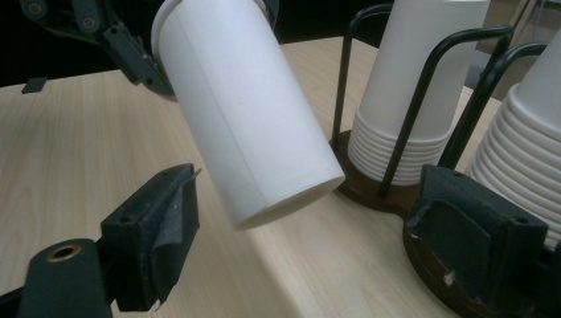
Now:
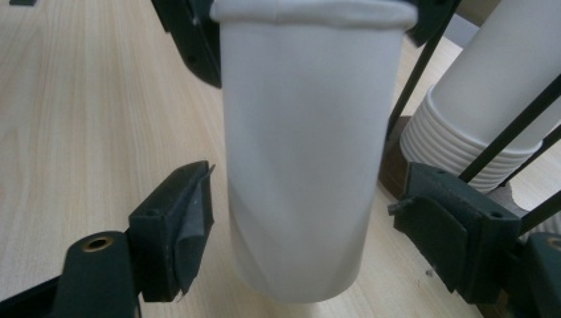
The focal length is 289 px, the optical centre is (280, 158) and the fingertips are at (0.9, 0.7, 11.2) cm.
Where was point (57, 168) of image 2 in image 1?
[62, 213]
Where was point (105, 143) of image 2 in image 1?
[100, 188]
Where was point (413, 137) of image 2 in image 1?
[355, 147]
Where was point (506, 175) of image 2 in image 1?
[434, 161]
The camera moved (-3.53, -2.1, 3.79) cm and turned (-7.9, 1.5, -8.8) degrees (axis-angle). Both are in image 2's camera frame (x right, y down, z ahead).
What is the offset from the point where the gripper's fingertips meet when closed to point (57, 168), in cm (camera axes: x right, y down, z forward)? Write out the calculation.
Same point in image 1: (62, 213)
Lens distortion: small
Corrected for the turn = (62, 213) rotated by (7.9, -1.5, 8.8) degrees = (49, 139)
Disparity in y = 139 − 168 = -29 px
Pixels from centre = 139 − 158 = -19 px
Depth = (focal length × move down − pixels from centre × move ahead) ÷ disparity = (289 × (-2.1) − (-19) × 3.79) ÷ (-29) = (-606.9 − (-72.01)) ÷ (-29) = -534.89 ÷ (-29) = 18.4 cm
Right of the camera = (x − centre x) × depth ÷ focal length = (57 − 280) × 18.4 ÷ 289 = -14.2 cm
Down from the camera = (y − centre y) × depth ÷ focal length = (168 − 158) × 18.4 ÷ 289 = 0.6 cm
Offset = (right, down, depth) − fingertips = (-14.2, 0.6, 18.4) − (0.9, 0.7, 11.2) = (-15.1, -0.1, 7.2) cm
Is that point where the fingertips would close? no
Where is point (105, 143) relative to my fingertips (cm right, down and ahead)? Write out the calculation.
Same point in image 1: (100, 188)
Lens distortion: small
Corrected for the turn = (100, 188) rotated by (7.9, -1.5, 8.8) degrees = (90, 119)
Disparity in y = 119 − 143 = -24 px
Pixels from centre = 119 − 158 = -39 px
Depth = (focal length × move down − pixels from centre × move ahead) ÷ disparity = (289 × (-2.1) − (-39) × 3.79) ÷ (-24) = (-606.9 − (-147.81)) ÷ (-24) = -459.09 ÷ (-24) = 19.1 cm
Right of the camera = (x − centre x) × depth ÷ focal length = (105 − 280) × 19.1 ÷ 289 = -11.6 cm
Down from the camera = (y − centre y) × depth ÷ focal length = (143 − 158) × 19.1 ÷ 289 = -1.0 cm
Offset = (right, down, depth) − fingertips = (-11.6, -1.0, 19.1) − (0.9, 0.7, 11.2) = (-12.5, -1.7, 7.9) cm
Is that point where the fingertips would close? no
